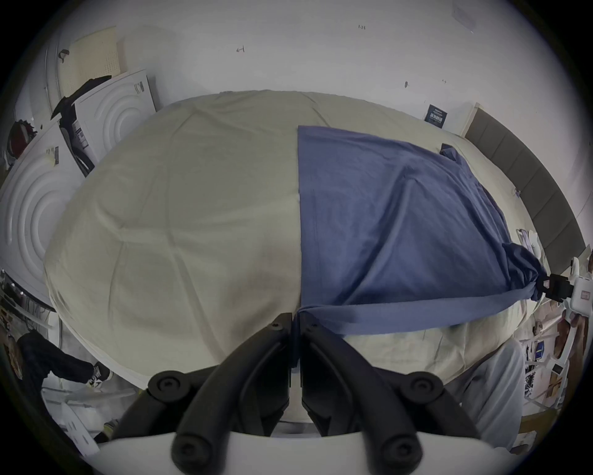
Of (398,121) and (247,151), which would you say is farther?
(398,121)

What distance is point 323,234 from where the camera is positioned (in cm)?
21.5

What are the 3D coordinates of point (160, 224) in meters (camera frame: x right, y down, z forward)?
(-0.200, -0.020, 0.209)

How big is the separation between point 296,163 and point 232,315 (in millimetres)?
257

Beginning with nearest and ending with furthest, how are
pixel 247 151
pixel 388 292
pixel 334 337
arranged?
pixel 334 337 → pixel 388 292 → pixel 247 151

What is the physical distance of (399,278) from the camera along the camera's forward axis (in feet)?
0.607

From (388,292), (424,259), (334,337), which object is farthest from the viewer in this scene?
(424,259)

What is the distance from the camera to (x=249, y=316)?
15.8cm

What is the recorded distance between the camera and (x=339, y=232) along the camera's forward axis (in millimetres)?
218

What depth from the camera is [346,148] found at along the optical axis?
33.6 cm

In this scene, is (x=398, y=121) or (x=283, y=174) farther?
(x=398, y=121)

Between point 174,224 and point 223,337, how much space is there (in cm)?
16.7

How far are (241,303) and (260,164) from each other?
0.229m

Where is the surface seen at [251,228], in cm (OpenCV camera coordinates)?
(-5.6, -1.2, 21.4)

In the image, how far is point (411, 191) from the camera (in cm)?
27.4

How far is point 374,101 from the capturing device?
0.789 metres

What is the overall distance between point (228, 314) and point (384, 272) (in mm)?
177

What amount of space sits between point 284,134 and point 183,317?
1.269ft

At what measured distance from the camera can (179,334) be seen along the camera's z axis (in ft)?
0.448

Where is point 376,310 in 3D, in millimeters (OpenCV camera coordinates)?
(67, 61, 130)

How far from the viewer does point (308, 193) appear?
0.828 feet

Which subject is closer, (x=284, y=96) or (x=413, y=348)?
(x=413, y=348)

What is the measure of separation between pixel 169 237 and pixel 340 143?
1.213ft
